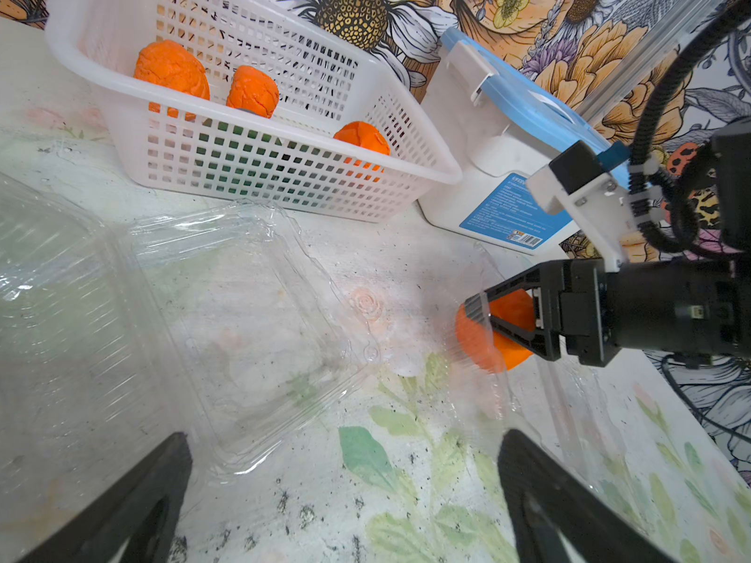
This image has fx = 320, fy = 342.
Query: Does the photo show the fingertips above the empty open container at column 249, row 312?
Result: nope
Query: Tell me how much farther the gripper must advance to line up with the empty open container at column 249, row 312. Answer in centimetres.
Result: 14.6 centimetres
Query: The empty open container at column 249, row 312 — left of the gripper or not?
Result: yep
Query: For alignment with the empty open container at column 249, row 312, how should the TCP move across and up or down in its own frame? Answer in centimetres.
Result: left: 7.9 centimetres, down: 5.0 centimetres
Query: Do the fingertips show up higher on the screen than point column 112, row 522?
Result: yep
